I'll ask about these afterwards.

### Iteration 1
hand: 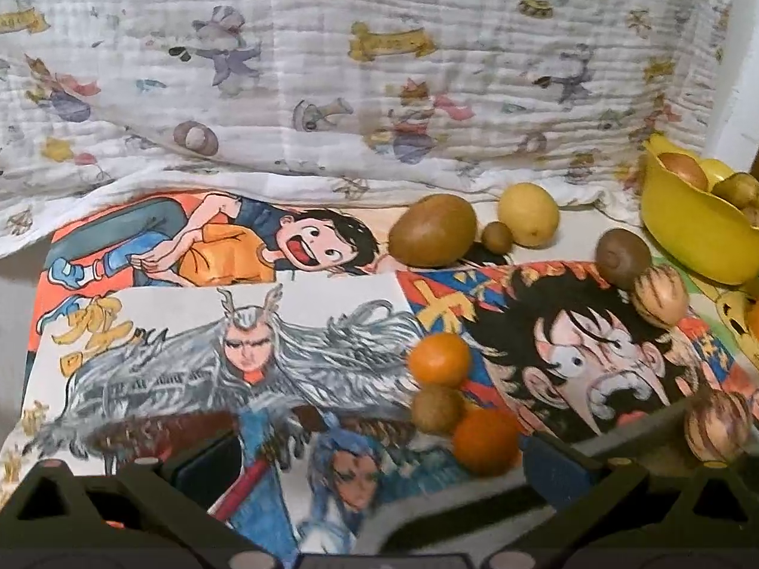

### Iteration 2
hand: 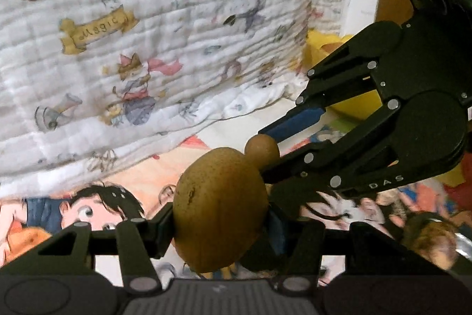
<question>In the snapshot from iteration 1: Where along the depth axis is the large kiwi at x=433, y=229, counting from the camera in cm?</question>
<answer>31.5 centimetres</answer>
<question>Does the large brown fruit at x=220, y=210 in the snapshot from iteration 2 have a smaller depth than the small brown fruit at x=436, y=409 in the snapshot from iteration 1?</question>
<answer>Yep</answer>
